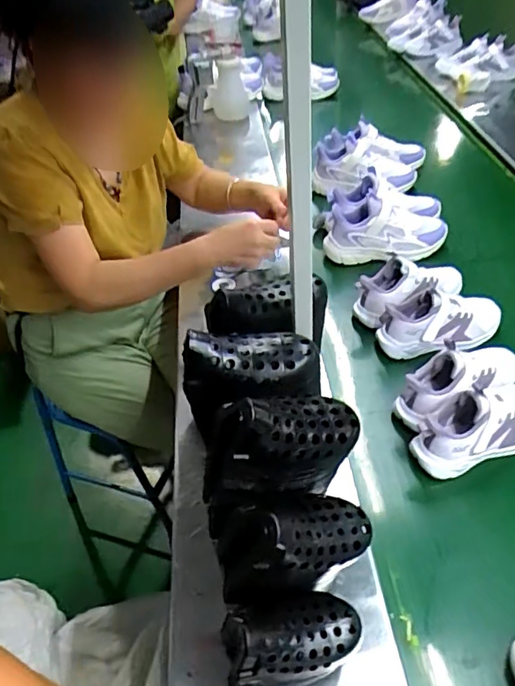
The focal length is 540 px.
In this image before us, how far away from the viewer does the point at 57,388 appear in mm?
1091

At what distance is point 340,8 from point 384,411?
1.98 meters

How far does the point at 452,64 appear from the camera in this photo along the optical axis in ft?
5.20

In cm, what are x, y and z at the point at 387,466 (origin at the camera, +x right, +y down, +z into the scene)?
(19.6, 18.7, 81.3)

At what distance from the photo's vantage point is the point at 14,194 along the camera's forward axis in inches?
32.89

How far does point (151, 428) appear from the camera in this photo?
3.626ft

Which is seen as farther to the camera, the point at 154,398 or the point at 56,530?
the point at 56,530

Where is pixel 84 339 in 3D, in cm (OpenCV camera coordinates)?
(-33.9, -0.6, 105.2)

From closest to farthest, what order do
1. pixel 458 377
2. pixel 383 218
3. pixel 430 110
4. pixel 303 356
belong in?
pixel 303 356
pixel 458 377
pixel 383 218
pixel 430 110

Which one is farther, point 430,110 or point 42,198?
point 430,110

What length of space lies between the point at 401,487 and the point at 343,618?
340 millimetres

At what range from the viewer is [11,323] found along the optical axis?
1111 millimetres

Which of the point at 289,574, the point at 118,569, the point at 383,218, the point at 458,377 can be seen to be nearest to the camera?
the point at 289,574

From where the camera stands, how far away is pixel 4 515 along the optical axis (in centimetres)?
157.5

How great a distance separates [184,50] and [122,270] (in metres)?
0.86

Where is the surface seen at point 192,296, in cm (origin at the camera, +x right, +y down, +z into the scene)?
(-13.0, -9.3, 107.7)

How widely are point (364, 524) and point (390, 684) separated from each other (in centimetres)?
16.2

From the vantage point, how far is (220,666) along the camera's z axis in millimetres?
556

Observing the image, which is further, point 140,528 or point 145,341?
point 140,528

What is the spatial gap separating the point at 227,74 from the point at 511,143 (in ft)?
2.46

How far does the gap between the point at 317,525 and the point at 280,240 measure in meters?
0.52

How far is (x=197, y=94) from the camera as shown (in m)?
1.54

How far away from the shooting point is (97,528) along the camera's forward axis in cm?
153.5
